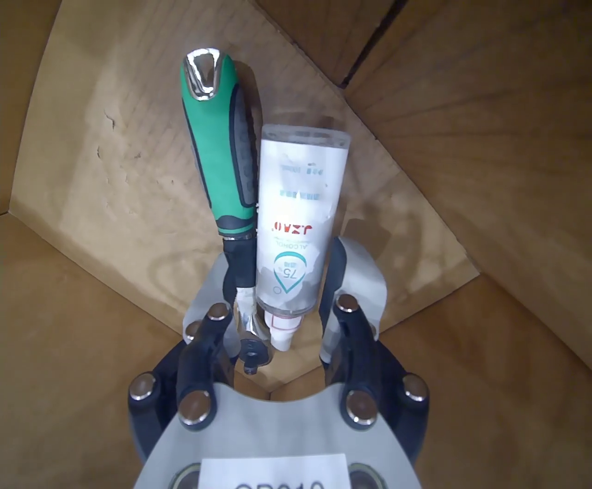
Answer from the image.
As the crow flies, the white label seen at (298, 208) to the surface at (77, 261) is 7.7 inches.
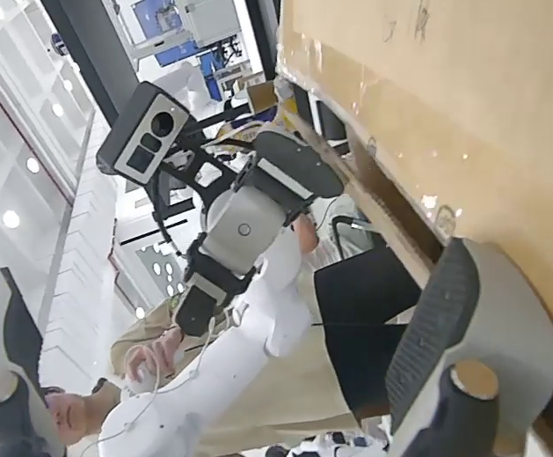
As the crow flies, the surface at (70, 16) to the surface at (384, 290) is 29.4 inches.
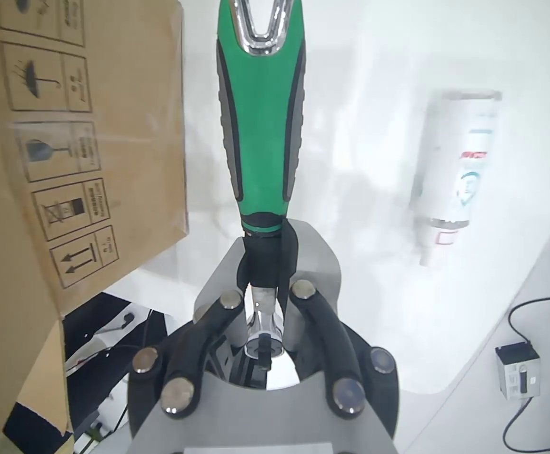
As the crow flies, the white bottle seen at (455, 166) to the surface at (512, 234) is 4.1 inches.
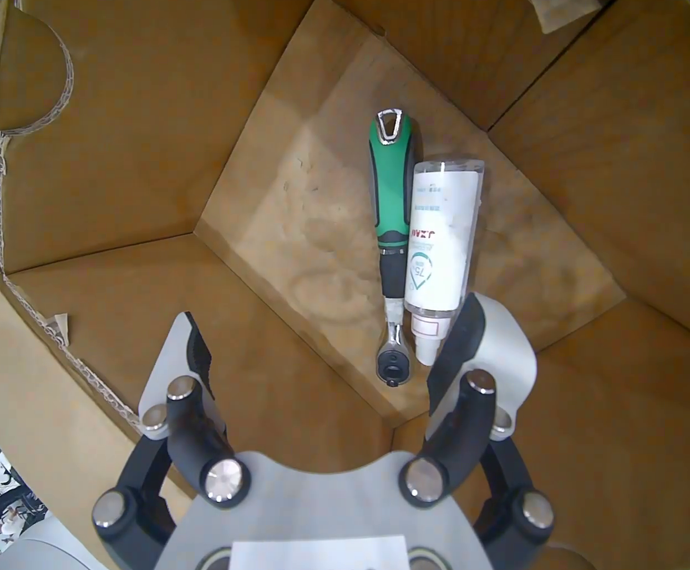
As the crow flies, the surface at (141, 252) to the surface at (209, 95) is 5.3 inches.
